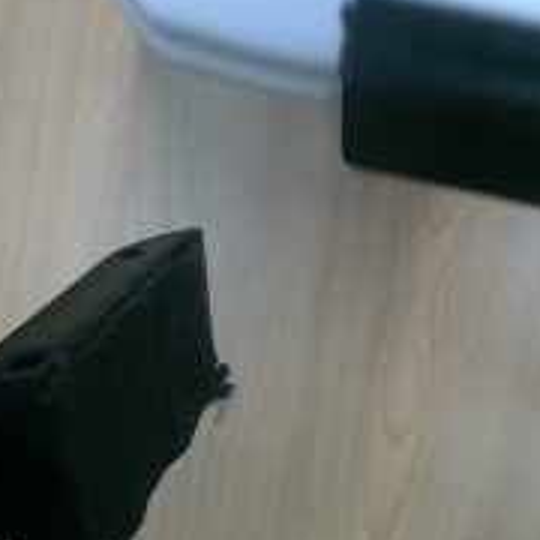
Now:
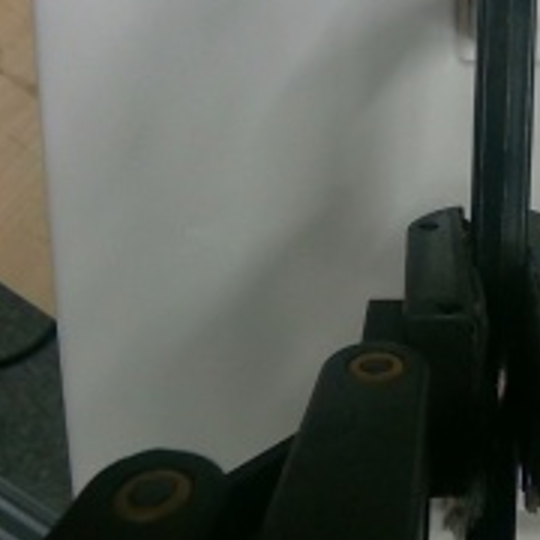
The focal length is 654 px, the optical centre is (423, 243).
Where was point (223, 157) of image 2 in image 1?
out of view
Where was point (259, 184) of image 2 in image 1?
out of view
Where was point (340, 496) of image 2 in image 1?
on the gripper
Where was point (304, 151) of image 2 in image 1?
out of view
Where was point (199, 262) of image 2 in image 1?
out of view
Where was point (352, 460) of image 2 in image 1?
on the gripper
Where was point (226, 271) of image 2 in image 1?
out of view
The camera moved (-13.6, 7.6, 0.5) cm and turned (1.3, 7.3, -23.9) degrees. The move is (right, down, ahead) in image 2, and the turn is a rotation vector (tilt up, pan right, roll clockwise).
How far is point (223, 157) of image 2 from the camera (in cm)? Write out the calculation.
Match in image 1: out of view, so can't triangulate
Depth by eye: about 14.5 cm
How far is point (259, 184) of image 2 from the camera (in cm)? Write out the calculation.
Match in image 1: out of view, so can't triangulate
Depth by eye: about 14.7 cm
